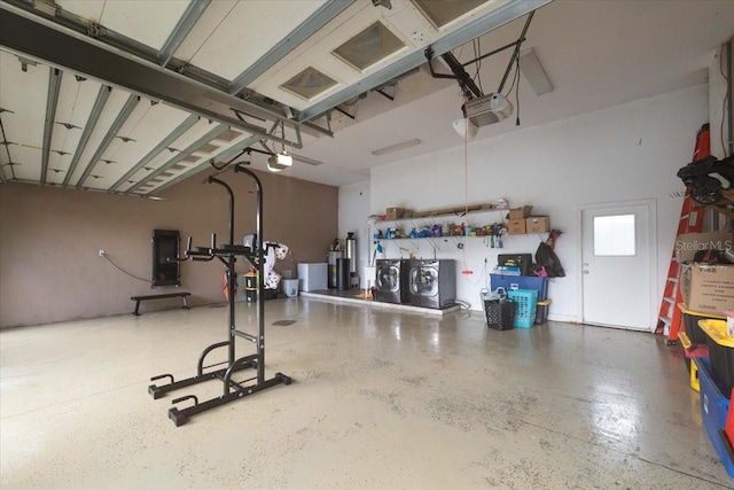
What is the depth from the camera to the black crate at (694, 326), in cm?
272.3
